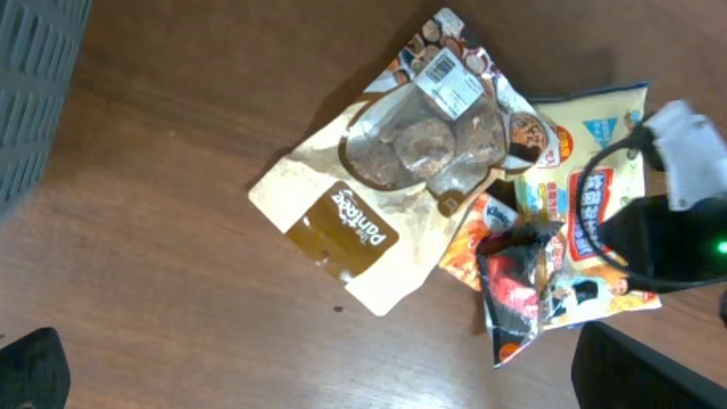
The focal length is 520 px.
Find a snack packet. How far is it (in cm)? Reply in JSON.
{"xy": [366, 194], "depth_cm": 41.9}
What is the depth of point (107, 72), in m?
0.40
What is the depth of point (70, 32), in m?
0.32
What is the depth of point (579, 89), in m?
0.48
